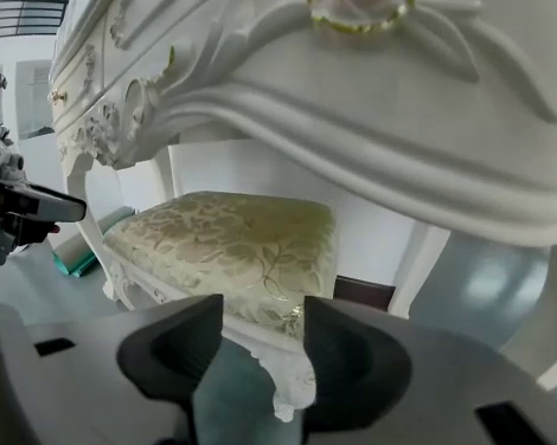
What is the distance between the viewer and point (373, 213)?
0.465m

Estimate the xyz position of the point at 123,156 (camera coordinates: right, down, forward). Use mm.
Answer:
(-151, -63, 132)

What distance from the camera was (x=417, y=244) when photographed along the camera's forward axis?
37.6 centimetres

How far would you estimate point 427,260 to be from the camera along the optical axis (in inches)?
14.24

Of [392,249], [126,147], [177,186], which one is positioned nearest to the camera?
[126,147]

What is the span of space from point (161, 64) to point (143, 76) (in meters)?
0.027

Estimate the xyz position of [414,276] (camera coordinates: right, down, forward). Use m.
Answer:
(0.339, 0.137, 0.387)

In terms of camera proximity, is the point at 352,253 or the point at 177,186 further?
the point at 177,186

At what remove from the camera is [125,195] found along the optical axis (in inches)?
38.48

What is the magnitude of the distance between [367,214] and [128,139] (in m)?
0.522

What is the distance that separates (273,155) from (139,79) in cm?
44.1

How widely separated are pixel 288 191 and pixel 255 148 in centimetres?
16.5

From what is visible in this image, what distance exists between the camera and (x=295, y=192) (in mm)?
529

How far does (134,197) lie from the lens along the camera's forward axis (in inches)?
36.05

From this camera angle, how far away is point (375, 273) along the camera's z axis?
538 millimetres

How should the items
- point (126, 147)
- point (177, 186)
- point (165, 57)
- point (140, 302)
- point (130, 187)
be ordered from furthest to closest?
point (130, 187) → point (177, 186) → point (140, 302) → point (126, 147) → point (165, 57)

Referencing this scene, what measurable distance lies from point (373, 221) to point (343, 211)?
0.300ft

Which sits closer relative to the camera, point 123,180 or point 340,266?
point 340,266

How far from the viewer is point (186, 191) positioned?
71.4cm

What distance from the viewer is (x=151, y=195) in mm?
815

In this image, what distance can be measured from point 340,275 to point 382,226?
22.1 centimetres

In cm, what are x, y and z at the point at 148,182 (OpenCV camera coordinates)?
(-66.6, -20.1, 77.3)

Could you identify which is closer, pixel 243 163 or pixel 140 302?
pixel 140 302
